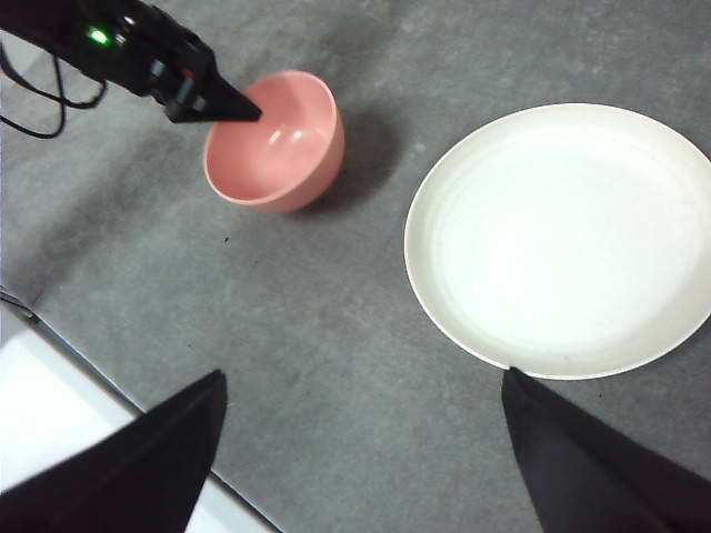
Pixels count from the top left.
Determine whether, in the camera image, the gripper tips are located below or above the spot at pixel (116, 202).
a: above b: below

b

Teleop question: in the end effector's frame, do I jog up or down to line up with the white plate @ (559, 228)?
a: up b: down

b

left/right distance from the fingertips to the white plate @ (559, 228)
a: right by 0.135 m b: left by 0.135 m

a

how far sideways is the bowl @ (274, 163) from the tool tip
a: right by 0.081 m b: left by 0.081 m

b

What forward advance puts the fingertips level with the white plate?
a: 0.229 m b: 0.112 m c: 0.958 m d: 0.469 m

a

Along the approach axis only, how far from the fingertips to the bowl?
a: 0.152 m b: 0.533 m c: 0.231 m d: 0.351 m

d

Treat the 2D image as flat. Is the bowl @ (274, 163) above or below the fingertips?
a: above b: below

a

